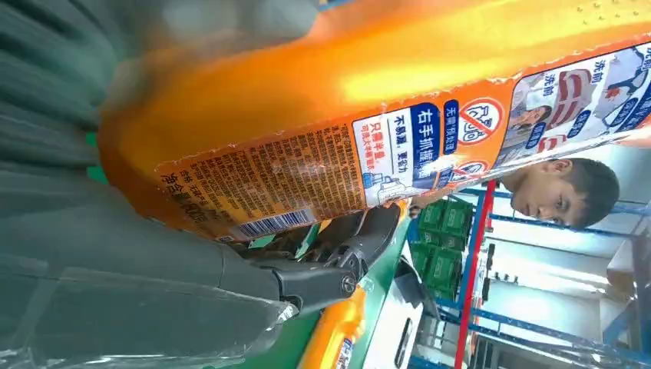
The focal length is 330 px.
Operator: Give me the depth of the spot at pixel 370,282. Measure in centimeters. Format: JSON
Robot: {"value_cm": 75.1}
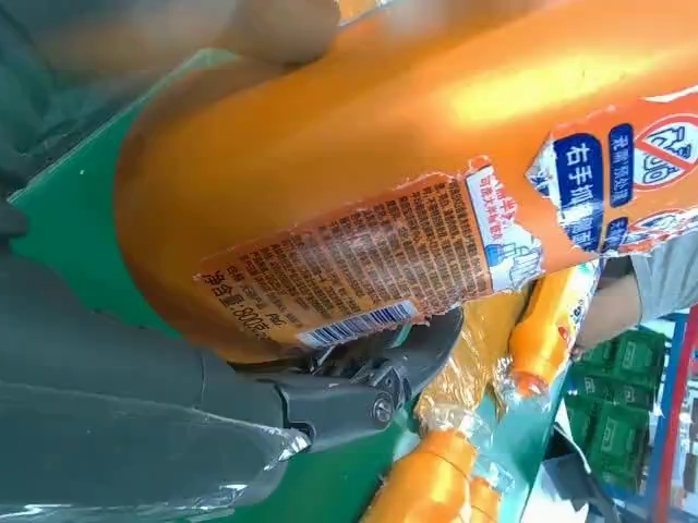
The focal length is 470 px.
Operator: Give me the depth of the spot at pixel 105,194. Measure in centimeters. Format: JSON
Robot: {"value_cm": 21.0}
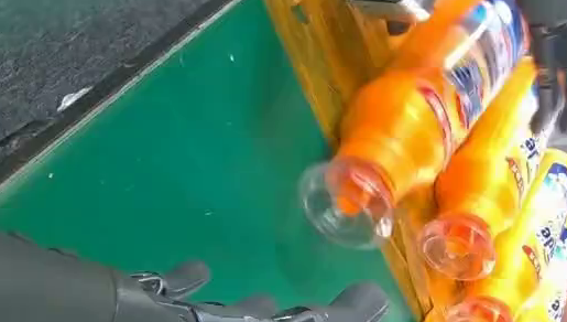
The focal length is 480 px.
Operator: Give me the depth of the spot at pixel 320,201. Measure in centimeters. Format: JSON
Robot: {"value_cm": 29.6}
